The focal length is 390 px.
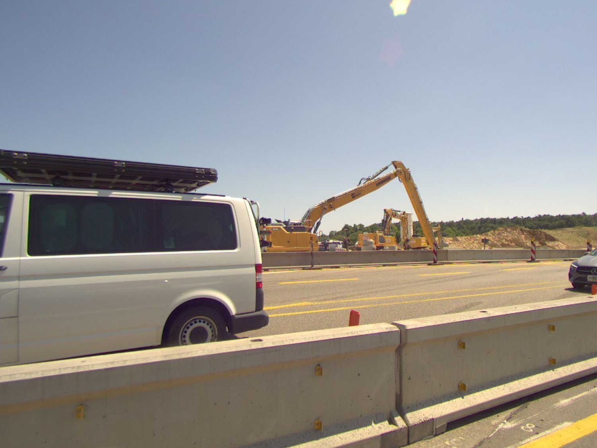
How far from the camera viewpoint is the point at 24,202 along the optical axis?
3.82 metres

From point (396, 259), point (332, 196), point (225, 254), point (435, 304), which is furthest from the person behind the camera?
point (332, 196)

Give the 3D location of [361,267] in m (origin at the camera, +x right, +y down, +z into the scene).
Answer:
(2.84, 1.86, 17.25)

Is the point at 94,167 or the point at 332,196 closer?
the point at 94,167

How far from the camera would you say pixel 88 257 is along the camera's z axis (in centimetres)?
394

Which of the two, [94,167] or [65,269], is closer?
[65,269]

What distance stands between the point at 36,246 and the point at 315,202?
23.0 m

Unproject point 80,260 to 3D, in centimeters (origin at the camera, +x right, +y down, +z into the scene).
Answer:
(-212, 34, 390)

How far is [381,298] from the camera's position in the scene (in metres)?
8.74

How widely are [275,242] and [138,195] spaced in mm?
1778

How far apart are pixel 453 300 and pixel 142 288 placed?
22.2 feet

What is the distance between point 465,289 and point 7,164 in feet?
33.4

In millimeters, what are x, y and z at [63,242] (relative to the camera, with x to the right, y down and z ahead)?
(-2266, 170, 3871)

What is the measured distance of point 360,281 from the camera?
12.3 meters

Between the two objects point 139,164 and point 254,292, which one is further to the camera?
point 254,292

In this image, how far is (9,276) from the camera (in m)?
3.62

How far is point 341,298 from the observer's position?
349 inches

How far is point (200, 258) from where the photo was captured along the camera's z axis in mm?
4470

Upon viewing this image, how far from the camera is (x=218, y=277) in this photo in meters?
4.55

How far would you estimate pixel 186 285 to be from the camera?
436cm

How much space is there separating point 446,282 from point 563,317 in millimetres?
8055

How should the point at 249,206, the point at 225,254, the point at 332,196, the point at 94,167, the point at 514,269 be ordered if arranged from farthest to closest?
the point at 332,196, the point at 514,269, the point at 249,206, the point at 225,254, the point at 94,167

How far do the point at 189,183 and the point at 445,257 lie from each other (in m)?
19.7
